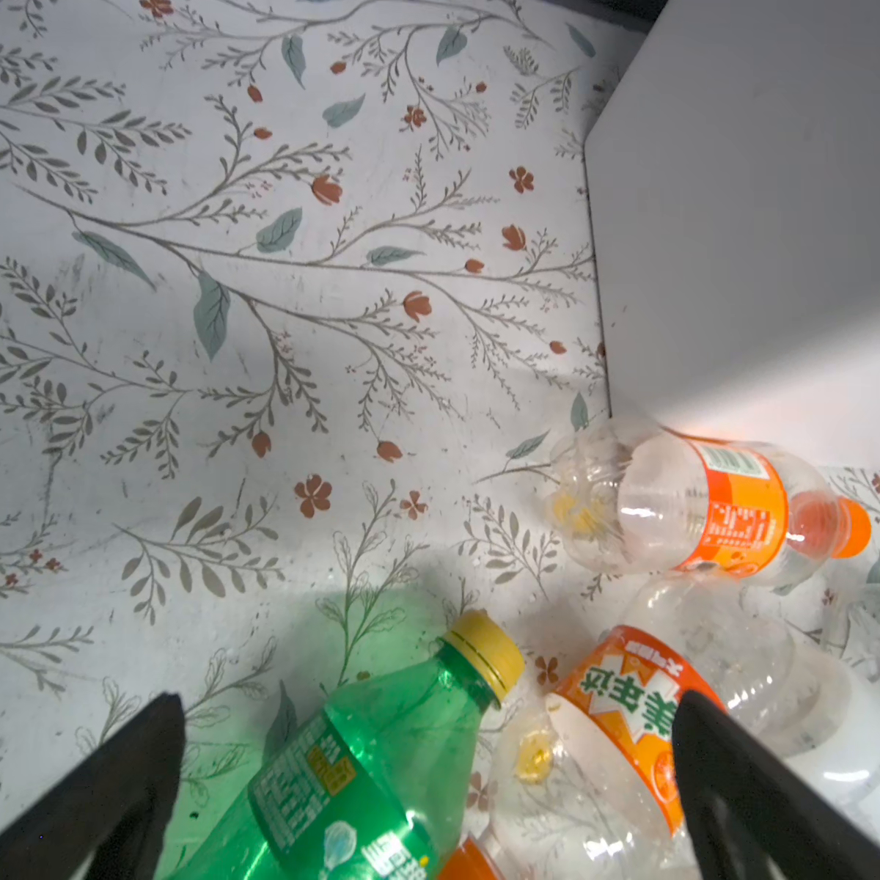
(1) I need the approach-axis distance from the fingertips to the orange-label bottle at pixel (745, 526).
Solution: about 10.5 cm
(2) I need the approach-axis distance from the fingertips to the green bottle at pixel (349, 808).
Solution: about 2.1 cm
(3) Report the horizontal and vertical correction that brings the gripper in line with the green bottle at pixel (349, 808).
Solution: left: 2.1 cm / down: 6.4 cm
(4) Quick one: lateral offset from the jaws to the orange-label bottle at pixel (745, 526)?
Solution: right: 13.4 cm
